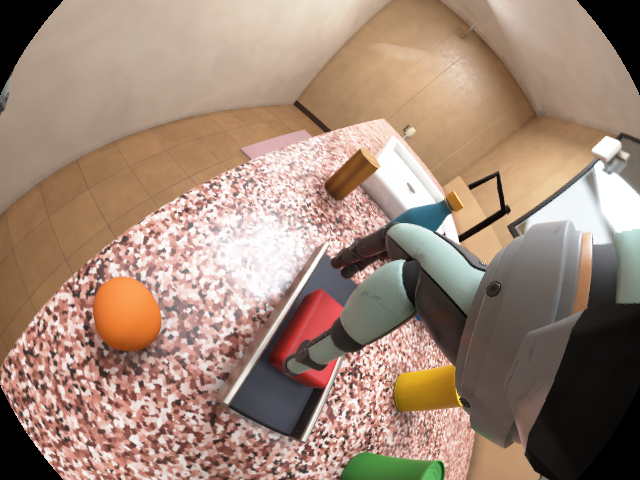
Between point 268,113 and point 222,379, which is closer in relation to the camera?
point 222,379

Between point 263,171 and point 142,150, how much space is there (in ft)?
4.472

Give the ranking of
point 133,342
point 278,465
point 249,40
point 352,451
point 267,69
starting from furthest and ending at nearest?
point 267,69
point 249,40
point 352,451
point 278,465
point 133,342

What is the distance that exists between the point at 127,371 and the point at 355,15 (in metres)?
3.037

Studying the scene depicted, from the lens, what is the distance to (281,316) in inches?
6.51

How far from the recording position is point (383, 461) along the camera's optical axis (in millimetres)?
119

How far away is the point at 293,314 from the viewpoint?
18.6 centimetres

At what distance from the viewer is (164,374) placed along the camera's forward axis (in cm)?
10.2

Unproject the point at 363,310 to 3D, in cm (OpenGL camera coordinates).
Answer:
(1.7, -2.7, -7.8)

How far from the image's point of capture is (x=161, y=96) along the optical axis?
0.907 meters

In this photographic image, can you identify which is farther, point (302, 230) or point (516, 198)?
point (516, 198)

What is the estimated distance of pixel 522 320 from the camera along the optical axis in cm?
2.3

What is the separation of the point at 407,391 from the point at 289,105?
327.0 centimetres

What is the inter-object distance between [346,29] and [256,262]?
2959 mm

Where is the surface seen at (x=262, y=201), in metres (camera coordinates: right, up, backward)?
(-0.070, 0.047, -0.248)

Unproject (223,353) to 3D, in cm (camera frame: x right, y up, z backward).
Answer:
(-7.7, -9.1, -14.0)

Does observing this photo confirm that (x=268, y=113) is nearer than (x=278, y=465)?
No

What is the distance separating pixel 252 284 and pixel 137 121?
63.00 inches

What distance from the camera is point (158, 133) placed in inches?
42.39

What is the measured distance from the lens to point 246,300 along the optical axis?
0.581 feet

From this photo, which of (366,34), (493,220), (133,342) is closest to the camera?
(133,342)

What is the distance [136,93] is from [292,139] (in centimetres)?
162.3

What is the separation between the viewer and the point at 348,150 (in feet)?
1.714
